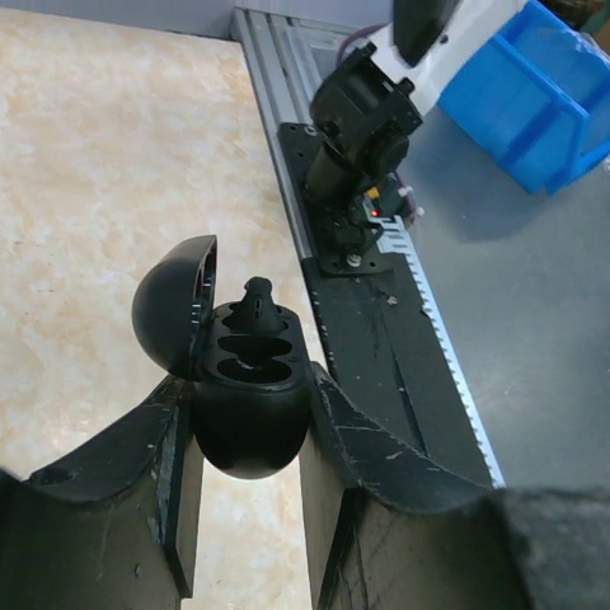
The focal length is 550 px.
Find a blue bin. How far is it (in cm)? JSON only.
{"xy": [542, 98], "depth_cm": 60.6}
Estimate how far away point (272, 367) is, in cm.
11.4
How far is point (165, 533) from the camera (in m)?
0.08
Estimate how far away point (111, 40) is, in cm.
61.0
